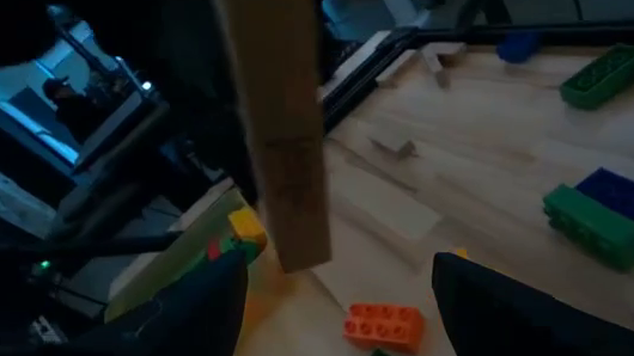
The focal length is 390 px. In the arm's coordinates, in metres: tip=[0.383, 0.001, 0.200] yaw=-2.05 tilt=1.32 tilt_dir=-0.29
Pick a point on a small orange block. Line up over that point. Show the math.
Small orange block: at (382, 326)
Spot straight below the gripper: (345, 265)
Gap right in the image ≈ -0.077 m (as if seen from straight overhead; perspective puts the point's pixel right of the landing spot)
Gap up in the image ≈ 0.111 m (as if seen from straight overhead; perspective puts the point's pixel below the landing spot)
Image right, in the arm's axes = (cos(yaw), sin(yaw)) = (cos(-2.05), sin(-2.05)) = (-0.461, -0.887)
Image up, in the arm's axes = (-sin(yaw), cos(yaw)) = (0.887, -0.461)
Move = gap right × image right + gap up × image up = -0.077 × (-0.461, -0.887) + 0.111 × (0.887, -0.461) = (0.134, 0.017) m
Goal = tip + move = (0.383, 0.001) + (0.134, 0.017) = (0.517, 0.018) m
Distance to move = √(0.134² + 0.017²) = 0.135 m
Already lined up (within 0.02 m)? 0.135 ≥ 0.02, so no
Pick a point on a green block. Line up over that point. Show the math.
Green block: at (610, 237)
Spot straight below the gripper: (345, 265)
Gap right in the image ≈ 0.094 m
Gap up in the image ≈ 0.105 m
Image right, in the arm's axes = (cos(yaw), sin(yaw)) = (cos(-2.05), sin(-2.05)) = (-0.461, -0.887)
Image up, in the arm's axes = (-sin(yaw), cos(yaw)) = (0.887, -0.461)
Move = gap right × image right + gap up × image up = 0.094 × (-0.461, -0.887) + 0.105 × (0.887, -0.461) = (0.050, -0.132) m
Goal = tip + move = (0.383, 0.001) + (0.050, -0.132) = (0.433, -0.131) m
Distance to move = √(0.050² + (-0.132)²) = 0.141 m
Already lined up (within 0.02 m)? 0.141 ≥ 0.02, so no
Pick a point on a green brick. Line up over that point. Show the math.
Green brick: at (610, 73)
Spot straight below the gripper: (345, 265)
Gap right in the image ≈ 0.188 m
Gap up in the image ≈ 0.274 m
Image right, in the arm's axes = (cos(yaw), sin(yaw)) = (cos(-2.05), sin(-2.05)) = (-0.461, -0.887)
Image up, in the arm's axes = (-sin(yaw), cos(yaw)) = (0.887, -0.461)
Move = gap right × image right + gap up × image up = 0.188 × (-0.461, -0.887) + 0.274 × (0.887, -0.461) = (0.156, -0.293) m
Goal = tip + move = (0.383, 0.001) + (0.156, -0.293) = (0.539, -0.292) m
Distance to move = √(0.156² + (-0.293)²) = 0.332 m
Already lined up (within 0.02 m)? 0.332 ≥ 0.02, so no
